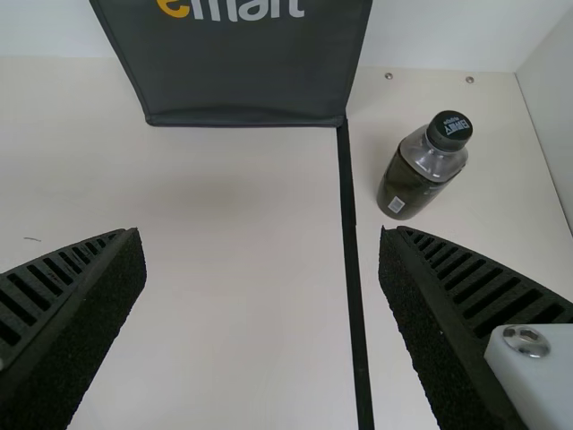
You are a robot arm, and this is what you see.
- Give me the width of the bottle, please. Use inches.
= 2.7
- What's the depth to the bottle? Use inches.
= 14.5
